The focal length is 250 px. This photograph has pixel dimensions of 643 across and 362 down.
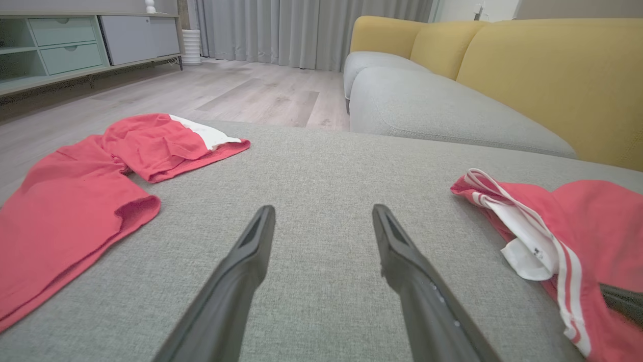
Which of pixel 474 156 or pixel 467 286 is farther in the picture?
pixel 474 156

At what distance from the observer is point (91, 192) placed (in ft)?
0.775

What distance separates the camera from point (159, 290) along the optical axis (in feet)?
0.532

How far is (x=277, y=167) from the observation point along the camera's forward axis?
0.303 meters

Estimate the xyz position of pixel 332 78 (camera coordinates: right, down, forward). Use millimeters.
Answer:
(135, -1221, 3028)

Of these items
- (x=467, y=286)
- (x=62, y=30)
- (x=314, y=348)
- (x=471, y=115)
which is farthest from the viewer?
(x=62, y=30)

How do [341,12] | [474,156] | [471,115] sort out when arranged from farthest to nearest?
[341,12]
[471,115]
[474,156]

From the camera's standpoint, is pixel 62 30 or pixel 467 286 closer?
pixel 467 286

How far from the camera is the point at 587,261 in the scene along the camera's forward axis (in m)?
0.164

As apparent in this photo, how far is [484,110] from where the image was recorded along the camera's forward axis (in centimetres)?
74.6

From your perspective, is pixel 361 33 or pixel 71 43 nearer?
pixel 71 43

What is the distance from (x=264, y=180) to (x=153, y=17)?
8.719ft

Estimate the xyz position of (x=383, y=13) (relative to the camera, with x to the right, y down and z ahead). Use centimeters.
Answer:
(79.2, -213.5, 321.8)

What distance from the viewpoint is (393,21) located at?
2.510m

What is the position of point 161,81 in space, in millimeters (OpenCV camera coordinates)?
(-1388, -862, 2176)

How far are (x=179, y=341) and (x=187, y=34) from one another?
344.6cm

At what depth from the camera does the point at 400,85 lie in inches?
38.48

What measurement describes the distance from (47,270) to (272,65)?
373.6 centimetres

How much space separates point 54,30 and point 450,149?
213.3 cm

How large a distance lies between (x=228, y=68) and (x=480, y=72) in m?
2.713

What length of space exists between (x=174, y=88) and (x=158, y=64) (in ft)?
3.529

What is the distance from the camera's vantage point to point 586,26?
74.1 centimetres

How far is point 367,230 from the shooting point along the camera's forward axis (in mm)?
222
